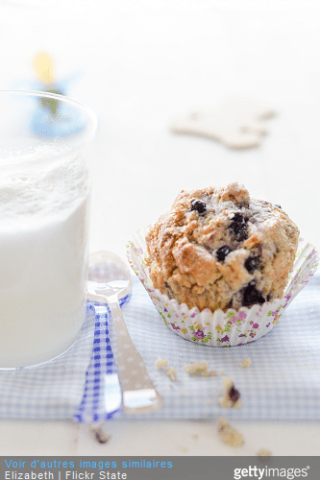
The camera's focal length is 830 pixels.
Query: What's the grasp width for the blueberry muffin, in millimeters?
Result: Around 63 mm across.
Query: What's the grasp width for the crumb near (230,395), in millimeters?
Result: Around 8 mm across.
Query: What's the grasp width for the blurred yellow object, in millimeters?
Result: Around 13 mm across.
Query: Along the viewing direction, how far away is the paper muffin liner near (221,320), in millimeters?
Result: About 351 mm from the camera.
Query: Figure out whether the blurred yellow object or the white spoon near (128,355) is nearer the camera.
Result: The closer one is the white spoon.
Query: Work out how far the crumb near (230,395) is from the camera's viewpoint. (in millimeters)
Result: Close to 330 mm.
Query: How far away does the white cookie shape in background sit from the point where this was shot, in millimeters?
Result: Somewhere near 609 mm.
